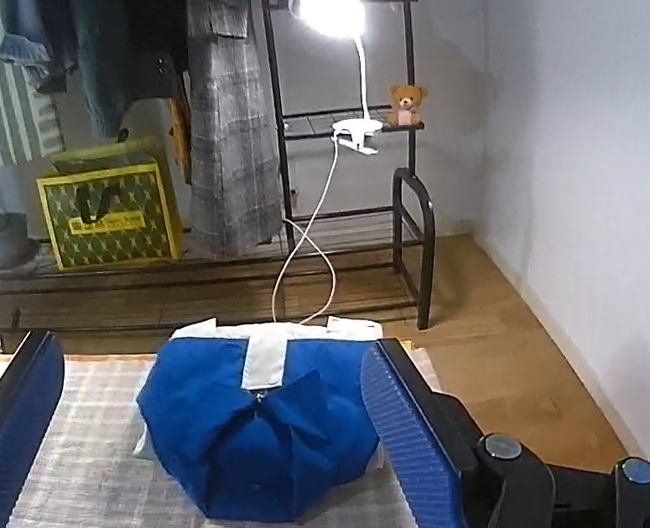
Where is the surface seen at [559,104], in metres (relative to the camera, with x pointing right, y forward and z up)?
(0.635, 1.220, 0.388)

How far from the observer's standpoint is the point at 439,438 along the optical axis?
88 mm

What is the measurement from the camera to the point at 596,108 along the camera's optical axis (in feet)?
3.48

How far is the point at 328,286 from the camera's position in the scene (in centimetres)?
160.2

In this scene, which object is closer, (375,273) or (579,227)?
(579,227)

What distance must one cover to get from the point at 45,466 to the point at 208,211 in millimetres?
634

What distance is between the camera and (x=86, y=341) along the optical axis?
4.449 ft

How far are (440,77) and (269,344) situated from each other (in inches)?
49.04

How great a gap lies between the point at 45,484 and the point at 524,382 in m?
1.06

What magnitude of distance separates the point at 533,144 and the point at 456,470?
148.4cm

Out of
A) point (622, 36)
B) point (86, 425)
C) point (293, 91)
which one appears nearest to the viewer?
point (86, 425)

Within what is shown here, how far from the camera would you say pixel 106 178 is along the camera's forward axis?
3.803 feet

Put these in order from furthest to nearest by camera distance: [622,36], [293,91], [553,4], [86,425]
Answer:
[293,91] > [553,4] > [622,36] > [86,425]

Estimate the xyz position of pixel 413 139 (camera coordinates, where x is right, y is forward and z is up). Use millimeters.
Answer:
(235, 1303, 313)

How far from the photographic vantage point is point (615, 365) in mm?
1058

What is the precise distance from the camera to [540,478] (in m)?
0.08

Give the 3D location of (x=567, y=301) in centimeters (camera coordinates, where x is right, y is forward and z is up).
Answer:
(65.6, 128.1, -11.4)

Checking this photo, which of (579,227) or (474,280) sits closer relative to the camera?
(579,227)

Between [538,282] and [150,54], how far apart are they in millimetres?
1199

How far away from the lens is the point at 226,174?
40.91 inches

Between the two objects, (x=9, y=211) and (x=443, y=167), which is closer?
(x=9, y=211)

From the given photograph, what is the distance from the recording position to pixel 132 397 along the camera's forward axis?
72.3 centimetres

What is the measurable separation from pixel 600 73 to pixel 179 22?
93.9cm
